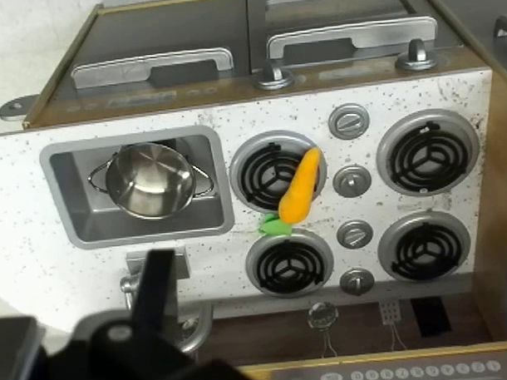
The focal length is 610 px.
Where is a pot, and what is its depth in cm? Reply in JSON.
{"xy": [151, 184], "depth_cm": 88.9}
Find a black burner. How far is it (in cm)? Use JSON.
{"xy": [263, 177], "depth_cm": 85.3}
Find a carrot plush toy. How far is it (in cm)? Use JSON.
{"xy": [301, 186], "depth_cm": 84.3}
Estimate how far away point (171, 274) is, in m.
0.142
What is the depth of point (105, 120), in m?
0.818
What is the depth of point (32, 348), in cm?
10.8
